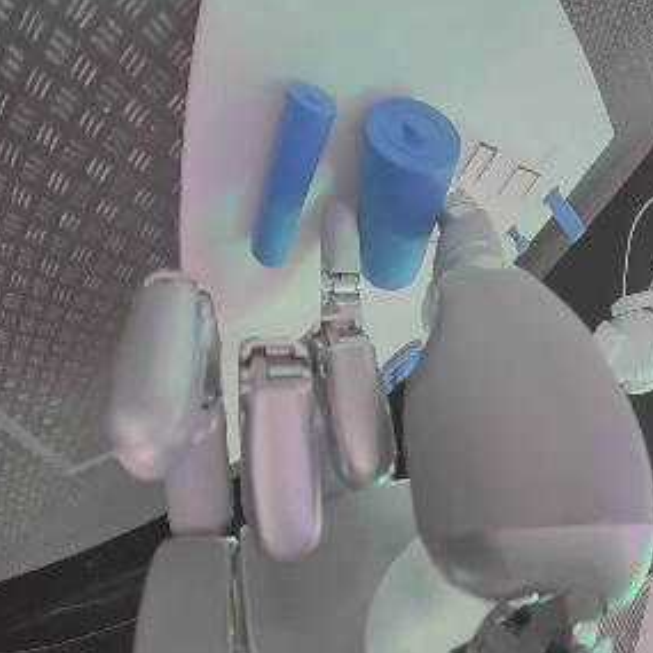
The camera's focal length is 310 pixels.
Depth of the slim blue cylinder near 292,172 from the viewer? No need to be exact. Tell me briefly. Close to 0.08 m.
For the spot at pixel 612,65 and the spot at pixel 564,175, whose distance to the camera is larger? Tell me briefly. The spot at pixel 564,175.
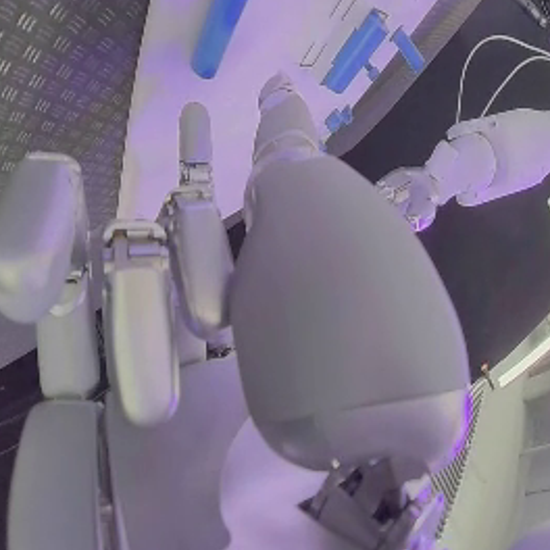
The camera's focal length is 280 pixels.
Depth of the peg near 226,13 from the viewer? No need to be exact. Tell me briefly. Close to 0.09 m.
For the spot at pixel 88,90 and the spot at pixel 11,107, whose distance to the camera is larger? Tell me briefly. The spot at pixel 88,90.
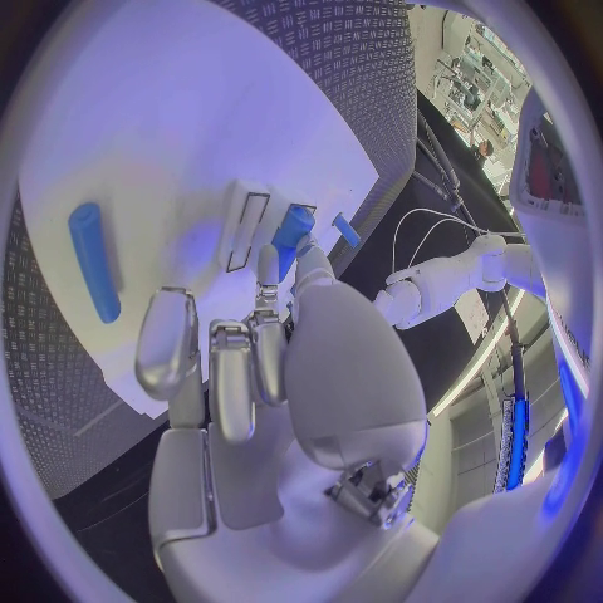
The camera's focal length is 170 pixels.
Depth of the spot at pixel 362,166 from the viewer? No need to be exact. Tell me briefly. Close to 0.19 m.
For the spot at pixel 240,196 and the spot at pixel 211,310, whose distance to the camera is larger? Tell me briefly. The spot at pixel 211,310.
